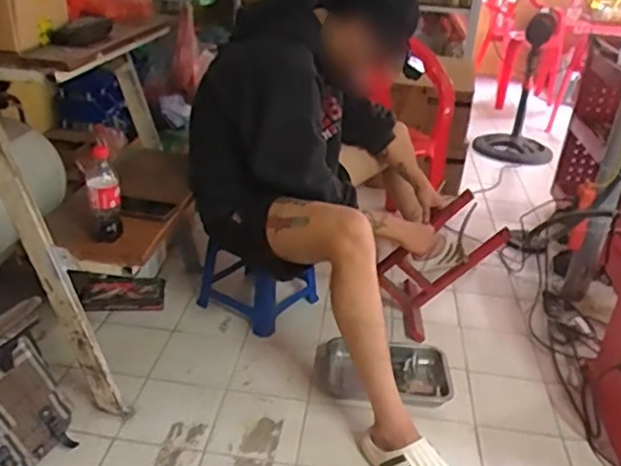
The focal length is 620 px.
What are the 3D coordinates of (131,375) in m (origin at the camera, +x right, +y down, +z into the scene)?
(-0.417, 0.331, 1.441)

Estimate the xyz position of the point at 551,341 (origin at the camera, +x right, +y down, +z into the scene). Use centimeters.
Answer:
(65.7, 29.5, 168.6)

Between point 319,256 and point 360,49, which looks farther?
point 360,49

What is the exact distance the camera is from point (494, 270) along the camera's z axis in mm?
2018

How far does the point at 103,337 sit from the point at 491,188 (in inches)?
67.08

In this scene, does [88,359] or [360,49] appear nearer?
[88,359]

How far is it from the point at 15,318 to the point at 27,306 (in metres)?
0.040

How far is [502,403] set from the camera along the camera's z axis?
1.470 m

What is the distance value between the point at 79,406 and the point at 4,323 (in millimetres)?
366

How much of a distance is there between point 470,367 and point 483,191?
1.130 metres

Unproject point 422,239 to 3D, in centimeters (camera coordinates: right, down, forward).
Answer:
(26.9, 1.6, 148.8)

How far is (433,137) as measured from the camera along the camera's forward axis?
1.941 metres

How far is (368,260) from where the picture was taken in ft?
3.960

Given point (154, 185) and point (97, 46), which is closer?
point (97, 46)

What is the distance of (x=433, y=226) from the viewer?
63.22 inches

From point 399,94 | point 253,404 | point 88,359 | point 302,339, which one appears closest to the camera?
point 88,359

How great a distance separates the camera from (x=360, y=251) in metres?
1.205

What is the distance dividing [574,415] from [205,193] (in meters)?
1.024

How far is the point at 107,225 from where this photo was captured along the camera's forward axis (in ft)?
3.893

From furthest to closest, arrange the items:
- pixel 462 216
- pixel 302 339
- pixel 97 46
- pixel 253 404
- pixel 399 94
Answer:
pixel 399 94
pixel 462 216
pixel 302 339
pixel 253 404
pixel 97 46

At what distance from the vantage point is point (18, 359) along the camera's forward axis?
117.2 cm

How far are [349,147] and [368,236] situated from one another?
48.1 centimetres

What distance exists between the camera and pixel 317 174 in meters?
1.331
